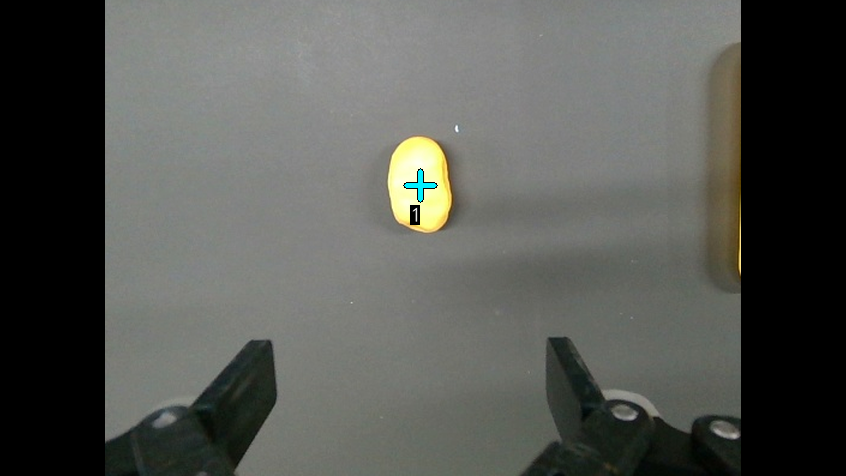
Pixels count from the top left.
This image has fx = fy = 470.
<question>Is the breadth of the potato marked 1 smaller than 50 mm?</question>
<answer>No.</answer>
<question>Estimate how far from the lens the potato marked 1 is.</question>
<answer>Estimated at 433 mm.</answer>
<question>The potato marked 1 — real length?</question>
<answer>93 mm or so.</answer>
